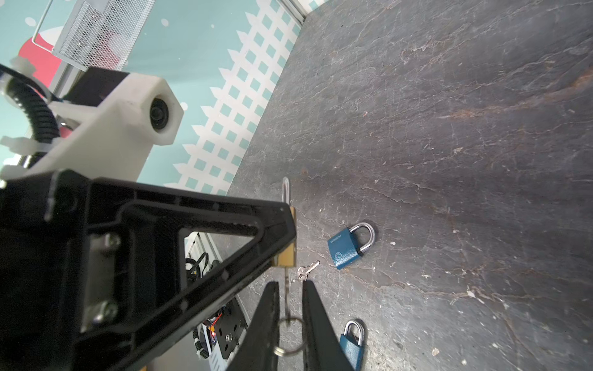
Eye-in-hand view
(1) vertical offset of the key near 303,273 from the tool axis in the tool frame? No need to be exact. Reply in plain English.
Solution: The TCP, moving up or down in the gripper frame to center on the key near 303,273, needs to go 17 cm down.
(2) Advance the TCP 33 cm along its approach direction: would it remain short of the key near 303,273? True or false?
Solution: False
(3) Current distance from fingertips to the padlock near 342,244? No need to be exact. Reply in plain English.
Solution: Looks like 18 cm.
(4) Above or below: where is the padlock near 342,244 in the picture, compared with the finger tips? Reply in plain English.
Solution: The padlock near 342,244 appears above the finger tips in the picture.
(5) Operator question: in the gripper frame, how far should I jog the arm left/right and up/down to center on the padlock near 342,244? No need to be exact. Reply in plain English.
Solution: The gripper should go 7 cm right and 10 cm down.
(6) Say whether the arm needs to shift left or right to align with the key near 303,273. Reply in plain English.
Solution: The key near 303,273? right.
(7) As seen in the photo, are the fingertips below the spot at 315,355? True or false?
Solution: False.
